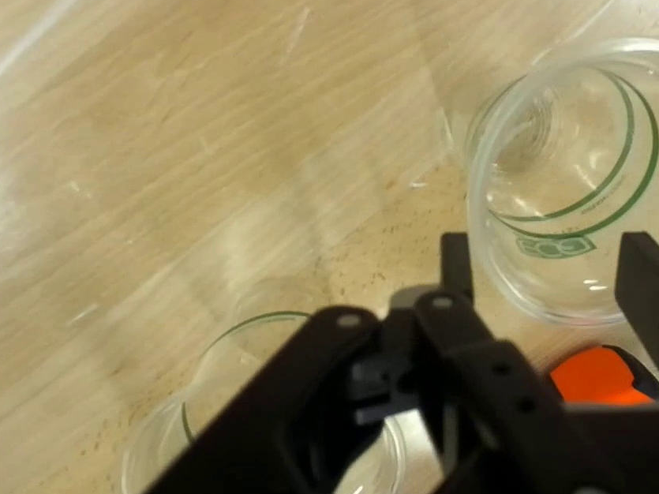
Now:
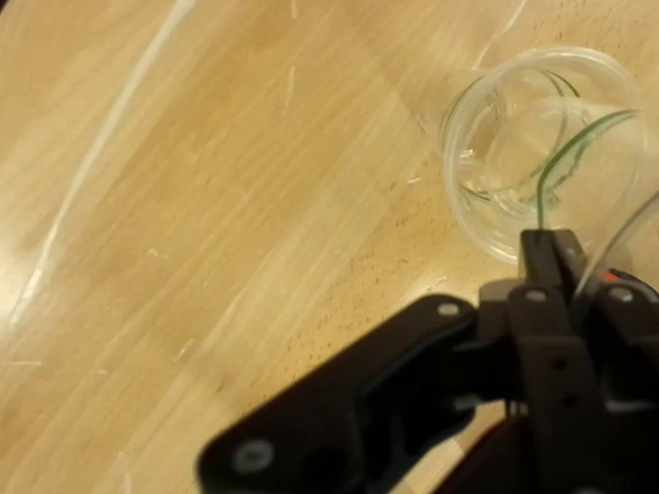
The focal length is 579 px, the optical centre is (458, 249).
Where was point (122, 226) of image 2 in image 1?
[42, 143]
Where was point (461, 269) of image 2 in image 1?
hidden
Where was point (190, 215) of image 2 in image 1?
[133, 152]
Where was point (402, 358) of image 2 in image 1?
on the gripper
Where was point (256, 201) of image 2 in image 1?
[220, 158]
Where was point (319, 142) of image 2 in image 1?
[316, 107]
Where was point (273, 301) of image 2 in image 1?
[210, 282]
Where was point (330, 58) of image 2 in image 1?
[357, 10]
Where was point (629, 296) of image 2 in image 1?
on the gripper
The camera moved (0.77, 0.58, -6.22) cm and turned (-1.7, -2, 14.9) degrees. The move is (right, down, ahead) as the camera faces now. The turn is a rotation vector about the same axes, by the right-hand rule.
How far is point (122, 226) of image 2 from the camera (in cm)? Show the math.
Match in image 1: (42, 143)
Lens distortion: small
Without the rotation = (42, 143) rotated by (1.7, 2, -14.9) degrees = (56, 234)
Parallax in x = 56 - 122 = -66 px
Pixels from centre = 56 - 458 = -402 px
Depth = (focal length * move right - pixels from centre * move ahead) / parallax = (579 * 0.77 - (-402) * (-6.22)) / (-66) = (445.83 - 2500.44) / (-66) = -2054.61 / (-66) = 31.1 cm
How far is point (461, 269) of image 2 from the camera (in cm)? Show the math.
Match in image 1: hidden, so can't triangulate
Depth ~ 37.1 cm
